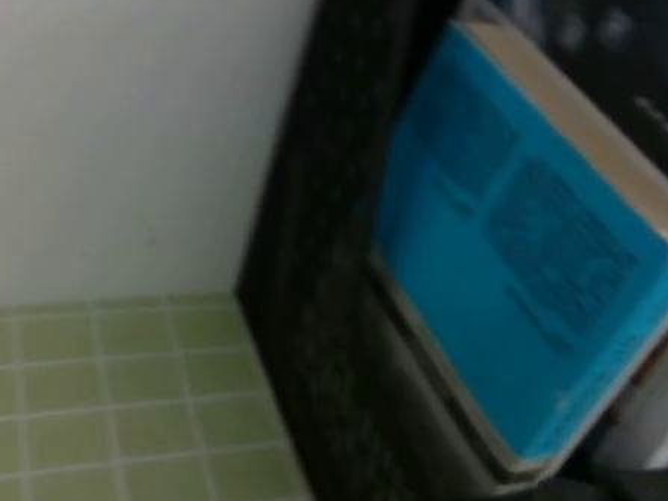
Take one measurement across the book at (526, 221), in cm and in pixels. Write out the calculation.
Actual span ≈ 12.0 cm
Opposite edges: (423, 325), (617, 131)
Span in pixels = √((617 − 423)² + (325 − 131)²) = 274 px
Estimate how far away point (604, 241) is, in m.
0.329
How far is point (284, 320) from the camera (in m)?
0.560
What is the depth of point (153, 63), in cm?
50.6
